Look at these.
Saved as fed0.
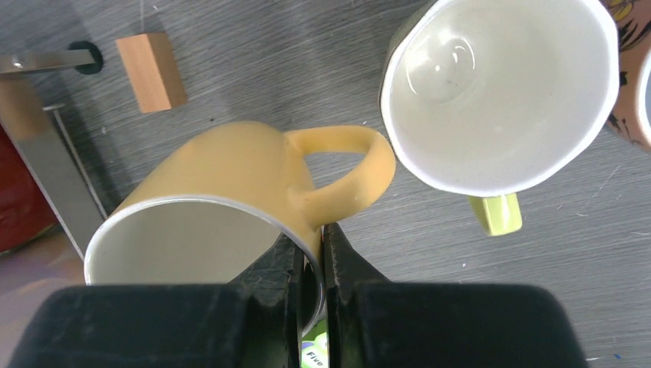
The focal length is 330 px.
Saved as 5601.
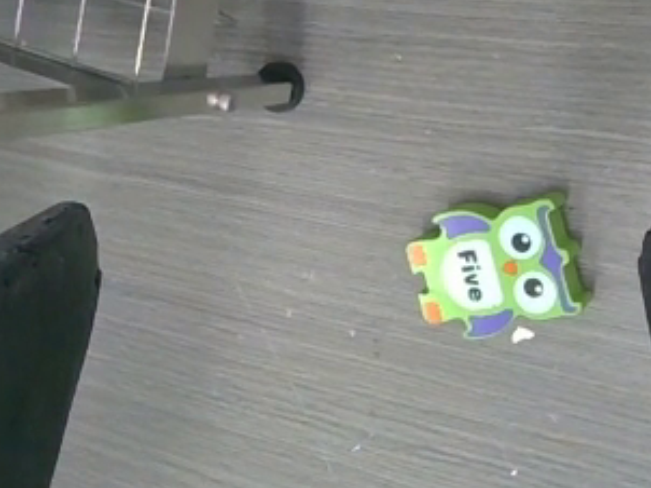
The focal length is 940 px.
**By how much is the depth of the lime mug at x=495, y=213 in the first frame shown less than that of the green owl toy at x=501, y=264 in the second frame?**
22.7 cm

